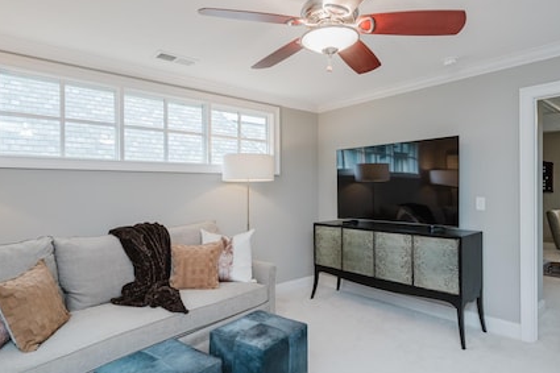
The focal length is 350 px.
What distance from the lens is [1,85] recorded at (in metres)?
2.92

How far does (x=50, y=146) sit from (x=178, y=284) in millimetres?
1513

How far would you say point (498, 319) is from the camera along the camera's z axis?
9.64 feet

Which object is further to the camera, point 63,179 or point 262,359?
point 63,179

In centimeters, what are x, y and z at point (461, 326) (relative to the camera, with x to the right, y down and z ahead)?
(148, 113, 267)

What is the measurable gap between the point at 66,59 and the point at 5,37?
0.38 metres

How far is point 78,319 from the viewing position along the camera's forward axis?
2.30 metres

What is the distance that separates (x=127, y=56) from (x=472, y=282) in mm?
3528

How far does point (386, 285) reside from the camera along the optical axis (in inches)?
130

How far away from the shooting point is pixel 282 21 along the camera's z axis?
181cm

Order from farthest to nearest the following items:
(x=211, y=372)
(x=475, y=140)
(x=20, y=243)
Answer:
(x=475, y=140)
(x=20, y=243)
(x=211, y=372)

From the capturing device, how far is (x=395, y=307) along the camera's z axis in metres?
3.70

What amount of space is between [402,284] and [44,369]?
2688mm

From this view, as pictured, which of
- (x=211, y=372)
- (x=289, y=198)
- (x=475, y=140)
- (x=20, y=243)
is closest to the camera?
(x=211, y=372)

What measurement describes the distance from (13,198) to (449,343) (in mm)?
3635

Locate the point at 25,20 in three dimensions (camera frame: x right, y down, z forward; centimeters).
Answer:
(-167, -109, 260)

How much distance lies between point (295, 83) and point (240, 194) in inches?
53.4

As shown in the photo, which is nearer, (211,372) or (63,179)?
(211,372)

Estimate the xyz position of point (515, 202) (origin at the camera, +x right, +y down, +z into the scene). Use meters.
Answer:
(2.05, 0.14, 2.89)

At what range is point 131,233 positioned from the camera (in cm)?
294

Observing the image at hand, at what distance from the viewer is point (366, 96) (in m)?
4.15

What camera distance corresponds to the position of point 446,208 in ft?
10.4
